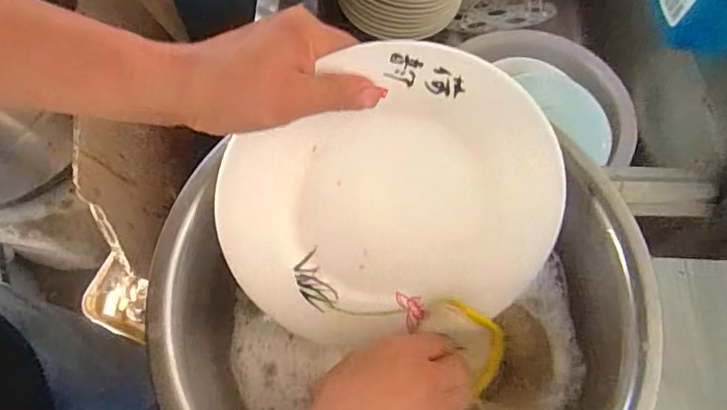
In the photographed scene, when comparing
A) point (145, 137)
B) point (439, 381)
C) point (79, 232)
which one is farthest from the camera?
point (79, 232)

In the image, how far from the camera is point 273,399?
40.9 centimetres

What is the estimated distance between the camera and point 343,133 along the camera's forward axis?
14.31 inches

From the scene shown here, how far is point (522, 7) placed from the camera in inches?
32.24

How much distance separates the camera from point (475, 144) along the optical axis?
14.50 inches

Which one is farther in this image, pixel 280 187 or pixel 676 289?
pixel 676 289

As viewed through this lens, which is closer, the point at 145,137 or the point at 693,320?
the point at 693,320

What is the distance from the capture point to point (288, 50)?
312 millimetres

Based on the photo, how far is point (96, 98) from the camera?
303 mm

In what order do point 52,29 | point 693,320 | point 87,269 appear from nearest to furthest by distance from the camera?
point 52,29, point 693,320, point 87,269

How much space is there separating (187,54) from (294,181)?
0.118 m

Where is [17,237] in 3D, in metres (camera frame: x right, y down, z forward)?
(-0.677, 0.064, 1.020)

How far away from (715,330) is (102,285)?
1048 mm

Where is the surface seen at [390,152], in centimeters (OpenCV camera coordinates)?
(1.9, -3.7, 37.2)

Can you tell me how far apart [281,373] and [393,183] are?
0.576ft

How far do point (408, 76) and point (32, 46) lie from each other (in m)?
0.217

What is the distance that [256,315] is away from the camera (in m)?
0.436

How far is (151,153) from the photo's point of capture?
0.944m

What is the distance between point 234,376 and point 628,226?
0.320 metres

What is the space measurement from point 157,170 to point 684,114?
32.21 inches

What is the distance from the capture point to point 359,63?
1.085ft

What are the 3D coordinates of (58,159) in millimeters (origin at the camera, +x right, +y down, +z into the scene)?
(-492, -73, 841)

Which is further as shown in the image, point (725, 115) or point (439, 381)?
point (725, 115)
